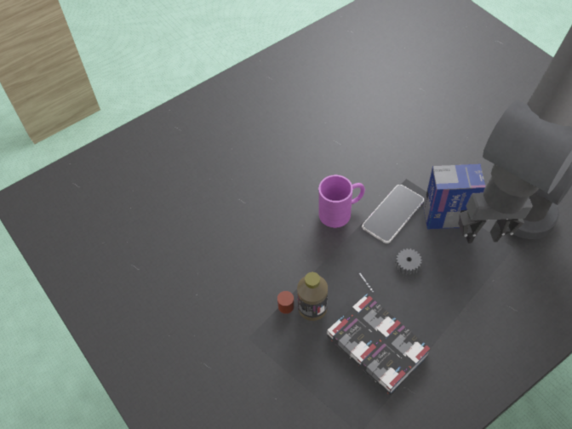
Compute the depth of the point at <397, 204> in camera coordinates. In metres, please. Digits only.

1.57

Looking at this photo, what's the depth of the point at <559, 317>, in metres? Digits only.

1.41

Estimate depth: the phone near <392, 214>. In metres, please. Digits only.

1.56

